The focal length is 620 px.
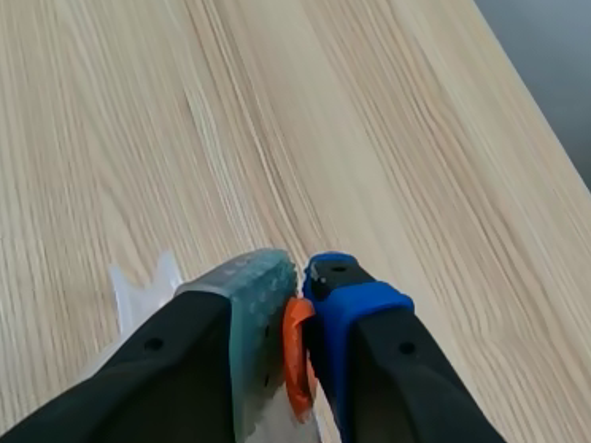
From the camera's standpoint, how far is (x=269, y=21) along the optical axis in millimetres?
464

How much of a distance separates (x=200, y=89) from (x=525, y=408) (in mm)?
285

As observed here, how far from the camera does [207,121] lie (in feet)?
1.344

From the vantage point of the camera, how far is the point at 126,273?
1.141ft

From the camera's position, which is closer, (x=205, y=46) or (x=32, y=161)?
(x=32, y=161)

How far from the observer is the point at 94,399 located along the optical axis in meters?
0.076

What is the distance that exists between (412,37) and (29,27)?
267mm

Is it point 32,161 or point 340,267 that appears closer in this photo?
point 340,267

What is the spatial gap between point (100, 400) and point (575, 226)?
399 millimetres

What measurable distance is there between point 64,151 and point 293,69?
0.161 meters

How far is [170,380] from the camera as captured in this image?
0.084 m

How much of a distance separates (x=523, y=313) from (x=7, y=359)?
0.287 metres

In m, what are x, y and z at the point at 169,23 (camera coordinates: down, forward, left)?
(-0.137, 0.448, 0.086)

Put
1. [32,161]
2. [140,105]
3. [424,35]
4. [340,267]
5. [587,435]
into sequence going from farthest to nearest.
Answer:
1. [424,35]
2. [140,105]
3. [32,161]
4. [587,435]
5. [340,267]

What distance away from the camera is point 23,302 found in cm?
33.2

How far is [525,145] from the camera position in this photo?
442 mm

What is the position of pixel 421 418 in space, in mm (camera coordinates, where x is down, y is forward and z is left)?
(23, 72, -15)

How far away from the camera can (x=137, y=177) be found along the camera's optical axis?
1.249 ft

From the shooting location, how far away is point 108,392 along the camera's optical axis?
0.253 ft

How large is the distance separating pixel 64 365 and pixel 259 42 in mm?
256

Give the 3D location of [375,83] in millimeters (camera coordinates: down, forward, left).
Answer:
(-99, 449, -58)

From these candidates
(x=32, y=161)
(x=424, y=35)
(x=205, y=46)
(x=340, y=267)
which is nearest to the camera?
(x=340, y=267)

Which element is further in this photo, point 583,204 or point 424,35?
point 424,35
